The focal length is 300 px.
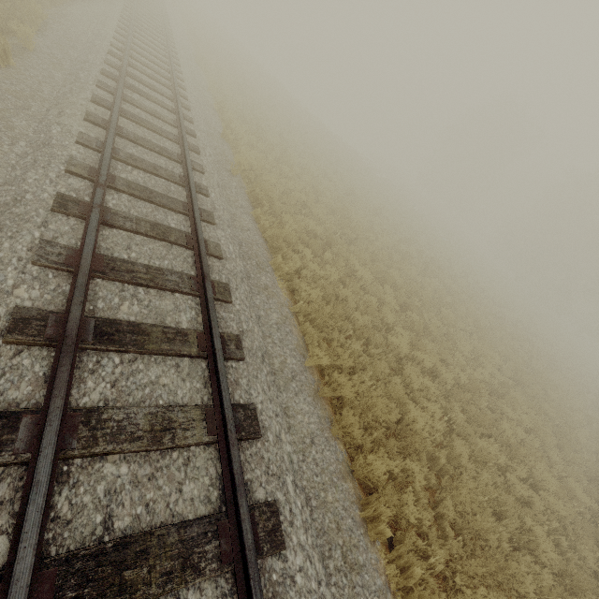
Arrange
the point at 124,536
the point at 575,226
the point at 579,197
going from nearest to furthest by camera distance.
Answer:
the point at 124,536
the point at 575,226
the point at 579,197

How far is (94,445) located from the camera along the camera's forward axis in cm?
259

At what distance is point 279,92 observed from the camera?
31.4 metres

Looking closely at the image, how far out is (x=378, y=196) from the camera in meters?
24.5

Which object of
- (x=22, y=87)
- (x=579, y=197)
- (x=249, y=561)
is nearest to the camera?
(x=249, y=561)

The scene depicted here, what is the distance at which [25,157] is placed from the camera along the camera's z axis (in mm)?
4570

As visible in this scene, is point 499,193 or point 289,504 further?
point 499,193

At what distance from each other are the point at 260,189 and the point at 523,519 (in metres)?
10.4

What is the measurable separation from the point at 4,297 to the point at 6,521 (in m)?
2.05

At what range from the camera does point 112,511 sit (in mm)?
2428

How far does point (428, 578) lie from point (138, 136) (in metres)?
9.63

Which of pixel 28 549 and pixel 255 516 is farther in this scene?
pixel 255 516

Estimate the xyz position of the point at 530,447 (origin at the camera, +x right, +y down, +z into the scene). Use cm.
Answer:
(647, 416, 840)

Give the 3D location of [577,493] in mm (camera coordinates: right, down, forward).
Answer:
(7717, 5400, 8328)

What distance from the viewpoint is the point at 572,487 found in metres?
8.46

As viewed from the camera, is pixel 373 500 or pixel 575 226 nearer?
pixel 373 500

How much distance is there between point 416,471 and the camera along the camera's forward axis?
5.21 metres

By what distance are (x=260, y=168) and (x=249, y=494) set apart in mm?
10146

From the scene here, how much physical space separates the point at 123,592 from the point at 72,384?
172 centimetres

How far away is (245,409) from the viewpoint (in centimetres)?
369
